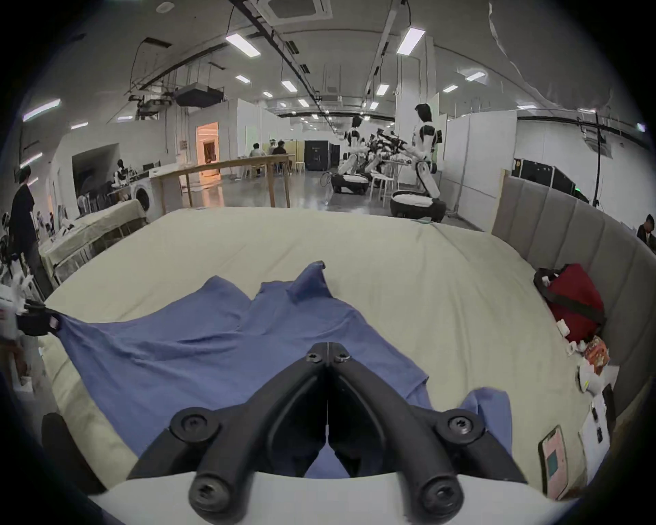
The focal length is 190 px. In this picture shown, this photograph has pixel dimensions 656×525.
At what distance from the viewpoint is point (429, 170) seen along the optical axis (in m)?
1.986

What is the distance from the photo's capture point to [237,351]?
26.1 cm

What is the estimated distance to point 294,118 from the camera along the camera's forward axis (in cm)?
659.7

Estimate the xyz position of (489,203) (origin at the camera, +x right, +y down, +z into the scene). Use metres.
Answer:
(2.156, -0.786, 1.920)

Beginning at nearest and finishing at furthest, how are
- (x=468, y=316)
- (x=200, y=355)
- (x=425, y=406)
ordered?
1. (x=425, y=406)
2. (x=200, y=355)
3. (x=468, y=316)

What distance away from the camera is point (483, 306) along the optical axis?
36.0 cm

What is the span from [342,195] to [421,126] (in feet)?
6.804

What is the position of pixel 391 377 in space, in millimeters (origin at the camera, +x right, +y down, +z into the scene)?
(89, 161, 233)

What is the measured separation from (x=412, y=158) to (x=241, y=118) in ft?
20.797

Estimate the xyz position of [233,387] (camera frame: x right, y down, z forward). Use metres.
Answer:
(-0.129, 0.170, 0.209)

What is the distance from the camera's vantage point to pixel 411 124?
421.1cm

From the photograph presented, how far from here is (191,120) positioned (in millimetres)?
4854

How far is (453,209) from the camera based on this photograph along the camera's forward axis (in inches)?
108.30

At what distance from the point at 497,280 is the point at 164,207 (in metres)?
3.090

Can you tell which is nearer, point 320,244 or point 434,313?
point 434,313

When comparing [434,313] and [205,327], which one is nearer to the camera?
[205,327]

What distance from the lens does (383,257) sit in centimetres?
55.4

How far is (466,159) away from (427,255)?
2990 mm

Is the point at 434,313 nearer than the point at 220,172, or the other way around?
the point at 434,313

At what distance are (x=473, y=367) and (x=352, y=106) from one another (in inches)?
360.47

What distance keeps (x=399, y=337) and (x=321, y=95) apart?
9275 millimetres

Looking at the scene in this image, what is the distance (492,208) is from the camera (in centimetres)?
188.1

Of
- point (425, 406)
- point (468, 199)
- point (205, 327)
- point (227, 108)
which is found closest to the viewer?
point (425, 406)
